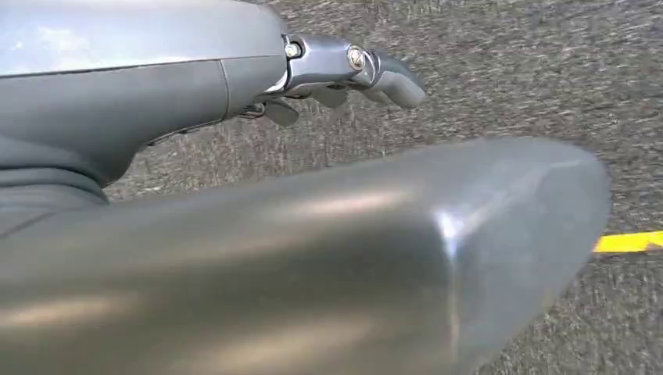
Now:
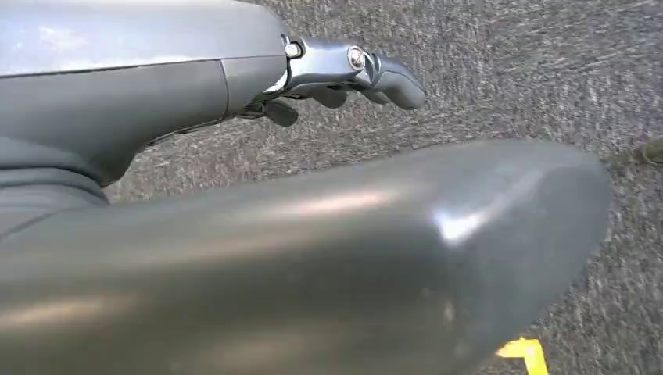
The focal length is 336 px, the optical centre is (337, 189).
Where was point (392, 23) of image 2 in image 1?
out of view
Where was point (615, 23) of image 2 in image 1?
out of view
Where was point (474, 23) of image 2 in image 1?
out of view
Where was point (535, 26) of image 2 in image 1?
out of view
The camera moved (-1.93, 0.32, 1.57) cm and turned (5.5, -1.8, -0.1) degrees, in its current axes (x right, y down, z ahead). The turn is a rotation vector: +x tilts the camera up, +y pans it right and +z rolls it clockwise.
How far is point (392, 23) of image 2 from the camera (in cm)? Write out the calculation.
Match in image 1: out of view, so can't triangulate
Estimated depth ≈ 43.5 cm
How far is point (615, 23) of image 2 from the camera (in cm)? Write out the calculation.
Match in image 1: out of view, so can't triangulate
Estimated depth ≈ 36.9 cm
